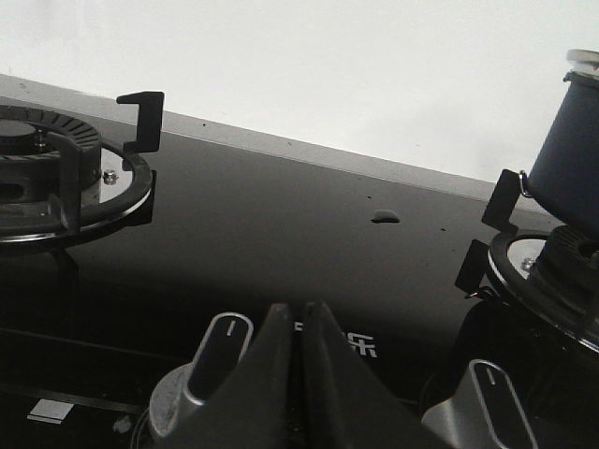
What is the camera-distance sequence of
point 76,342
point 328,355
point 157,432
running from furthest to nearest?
1. point 76,342
2. point 157,432
3. point 328,355

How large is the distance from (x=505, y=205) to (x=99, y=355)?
330 millimetres

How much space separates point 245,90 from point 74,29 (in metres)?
0.199

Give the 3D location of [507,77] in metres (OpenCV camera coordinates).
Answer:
(0.238, -0.147, 0.533)

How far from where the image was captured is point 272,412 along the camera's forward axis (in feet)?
0.206

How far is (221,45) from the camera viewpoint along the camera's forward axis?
524mm

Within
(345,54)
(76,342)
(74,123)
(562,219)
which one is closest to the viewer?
(76,342)

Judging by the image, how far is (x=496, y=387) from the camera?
170mm

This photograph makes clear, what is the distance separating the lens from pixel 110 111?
1.663 ft

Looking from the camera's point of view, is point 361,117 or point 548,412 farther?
point 361,117

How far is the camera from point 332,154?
1.796 ft

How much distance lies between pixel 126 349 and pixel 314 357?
0.494 feet

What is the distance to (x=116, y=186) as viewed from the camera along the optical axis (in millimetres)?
336

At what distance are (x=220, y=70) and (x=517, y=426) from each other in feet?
1.564

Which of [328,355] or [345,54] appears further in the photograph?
[345,54]

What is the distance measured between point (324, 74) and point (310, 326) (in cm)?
47.9

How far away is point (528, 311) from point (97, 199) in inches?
11.71

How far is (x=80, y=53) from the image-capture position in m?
0.532

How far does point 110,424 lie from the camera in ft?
0.561

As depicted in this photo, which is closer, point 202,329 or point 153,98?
point 202,329

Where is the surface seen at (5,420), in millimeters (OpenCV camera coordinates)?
(-104, 76, 164)

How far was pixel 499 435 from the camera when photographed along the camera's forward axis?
0.146 m

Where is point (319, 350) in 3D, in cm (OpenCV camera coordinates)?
(0.3, 2.5, 8.1)
